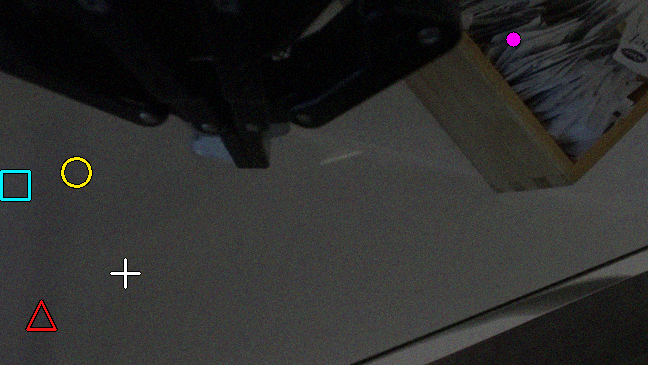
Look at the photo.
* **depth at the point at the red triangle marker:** 19.6 cm.
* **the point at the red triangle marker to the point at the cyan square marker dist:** 7.1 cm.
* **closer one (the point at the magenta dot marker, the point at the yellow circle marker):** The point at the magenta dot marker.
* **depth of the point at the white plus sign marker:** 20.5 cm.
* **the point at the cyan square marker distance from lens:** 20.1 cm.
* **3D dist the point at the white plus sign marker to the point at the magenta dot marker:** 23.4 cm.
